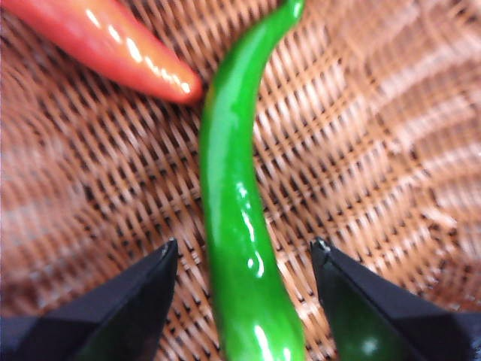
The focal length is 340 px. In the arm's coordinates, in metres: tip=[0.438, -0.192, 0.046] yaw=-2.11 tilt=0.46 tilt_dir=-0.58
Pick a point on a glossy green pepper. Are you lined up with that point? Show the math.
Glossy green pepper: at (237, 218)
Where the gripper would land: (245, 250)
Offset right in the image ≈ -0.003 m
Offset up in the image ≈ 0.012 m
Image right, in the arm's axes = (cos(yaw), sin(yaw)) = (cos(-2.11), sin(-2.11)) = (-0.513, -0.858)
Image up, in the arm's axes = (-sin(yaw), cos(yaw)) = (0.858, -0.513)
Move = offset right · image right + offset up · image up = -0.003 · (-0.513, -0.858) + 0.012 · (0.858, -0.513) = (0.012, -0.004) m
Goal = tip + move = (0.438, -0.192) + (0.012, -0.004) = (0.450, -0.196) m
Distance to move = √(0.012² + (-0.004)²) = 0.013 m
Lined up (within 0.02 m)? 0.013 < 0.02, so yes
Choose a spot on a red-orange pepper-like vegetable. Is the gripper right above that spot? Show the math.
Red-orange pepper-like vegetable: at (106, 42)
Where the gripper would land: (245, 250)
Offset right in the image ≈ -0.051 m
Offset up in the image ≈ 0.077 m
Image right, in the arm's axes = (cos(yaw), sin(yaw)) = (cos(-2.11), sin(-2.11)) = (-0.513, -0.858)
Image up, in the arm's axes = (-sin(yaw), cos(yaw)) = (0.858, -0.513)
Move = offset right · image right + offset up · image up = -0.051 · (-0.513, -0.858) + 0.077 · (0.858, -0.513) = (0.092, 0.004) m
Goal = tip + move = (0.438, -0.192) + (0.092, 0.004) = (0.530, -0.188) m
Distance to move = √(0.092² + 0.004²) = 0.092 m
Lined up (within 0.02 m)? 0.092 ≥ 0.02, so no
